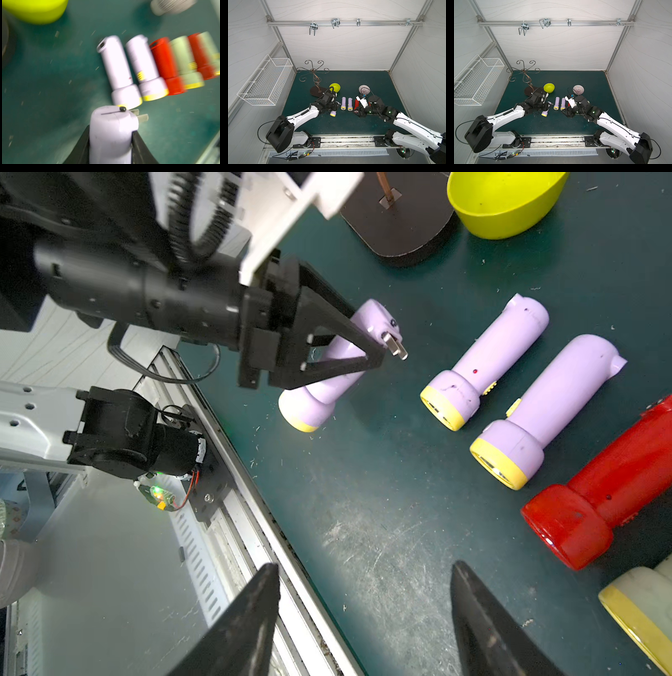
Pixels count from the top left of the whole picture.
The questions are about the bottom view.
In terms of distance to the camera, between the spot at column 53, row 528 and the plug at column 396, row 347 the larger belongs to the spot at column 53, row 528.
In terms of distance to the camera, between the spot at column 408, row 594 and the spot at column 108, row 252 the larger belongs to the spot at column 408, row 594.
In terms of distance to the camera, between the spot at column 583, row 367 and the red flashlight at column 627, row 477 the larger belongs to the spot at column 583, row 367.
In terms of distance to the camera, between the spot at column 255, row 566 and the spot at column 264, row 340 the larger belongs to the spot at column 255, row 566.
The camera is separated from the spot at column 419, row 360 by 305 millimetres.
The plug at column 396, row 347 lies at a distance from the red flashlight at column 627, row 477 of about 173 millimetres.
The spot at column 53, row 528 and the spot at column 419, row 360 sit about 805 millimetres from each other.
